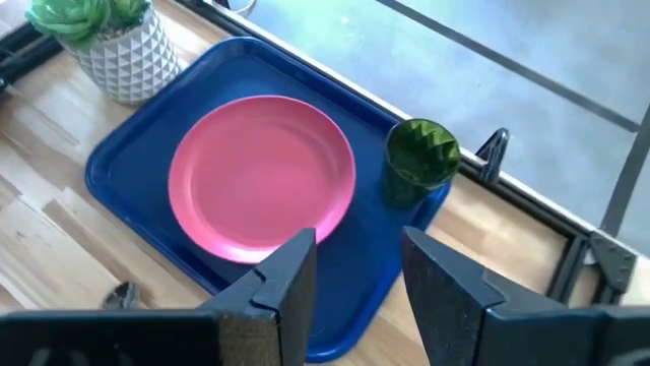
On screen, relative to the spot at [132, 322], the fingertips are higher.
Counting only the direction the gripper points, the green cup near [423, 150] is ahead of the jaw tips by 329 millimeters.
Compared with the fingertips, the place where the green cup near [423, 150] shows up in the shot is higher.
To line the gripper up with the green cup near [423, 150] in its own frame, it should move 110 millimeters right and 57 millimeters down.
